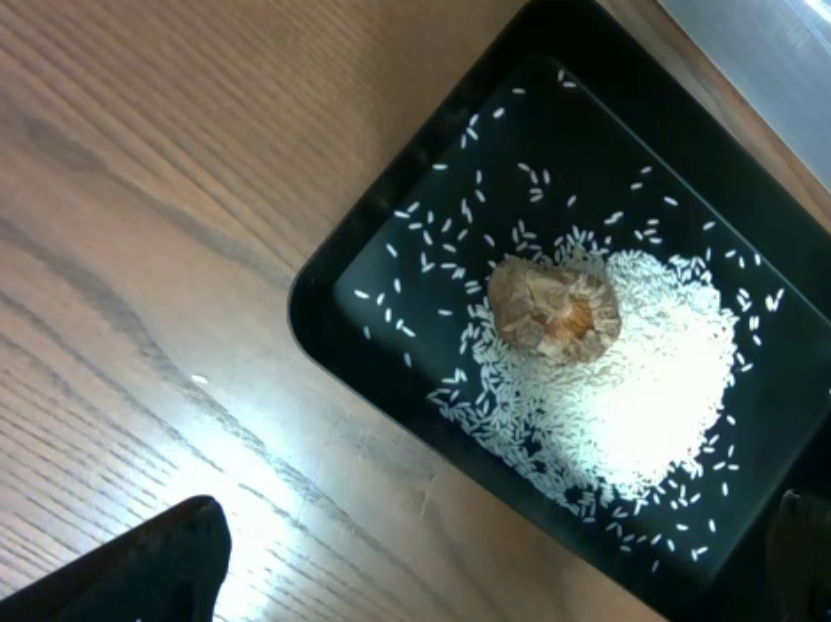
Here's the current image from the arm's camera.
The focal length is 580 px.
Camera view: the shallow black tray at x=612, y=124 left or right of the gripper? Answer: right
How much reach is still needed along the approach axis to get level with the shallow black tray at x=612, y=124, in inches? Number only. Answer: 8.8
